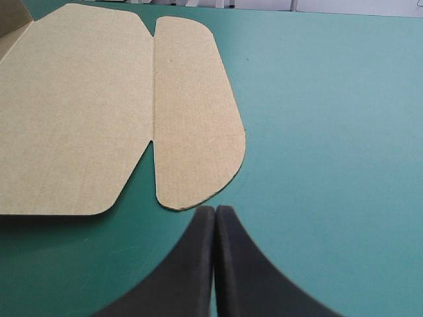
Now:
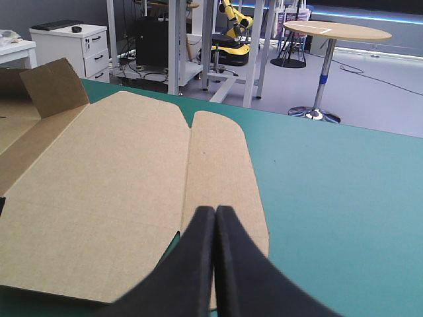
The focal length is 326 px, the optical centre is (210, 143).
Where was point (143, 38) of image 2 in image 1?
out of view
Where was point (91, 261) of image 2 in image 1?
[59, 179]
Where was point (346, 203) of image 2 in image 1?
[323, 91]
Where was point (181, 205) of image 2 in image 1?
[151, 114]
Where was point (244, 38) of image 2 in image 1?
out of view
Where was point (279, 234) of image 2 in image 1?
[256, 130]
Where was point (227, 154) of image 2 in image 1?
[196, 59]
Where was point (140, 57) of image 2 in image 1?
out of view
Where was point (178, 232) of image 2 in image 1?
[151, 141]
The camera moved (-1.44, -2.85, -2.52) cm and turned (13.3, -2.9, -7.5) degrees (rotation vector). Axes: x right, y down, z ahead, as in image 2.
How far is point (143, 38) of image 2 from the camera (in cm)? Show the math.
In image 1: out of view, so can't triangulate
Estimated depth ≈ 296.8 cm
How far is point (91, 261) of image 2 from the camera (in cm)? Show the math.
In image 1: (59, 179)
Lens distortion: small
Without the rotation = (59, 179) rotated by (-13.3, 2.9, 7.5) degrees = (64, 237)
Parallax in x = 64 - 91 = -27 px
Pixels from centre = 64 - 210 = -146 px
Depth = (focal length × move right - pixels from centre × move ahead) / parallax = (326 × (-1.44) - (-146) × (-2.52)) / (-27) = (-469.44 - 367.92) / (-27) = -837.36 / (-27) = 31.0 cm
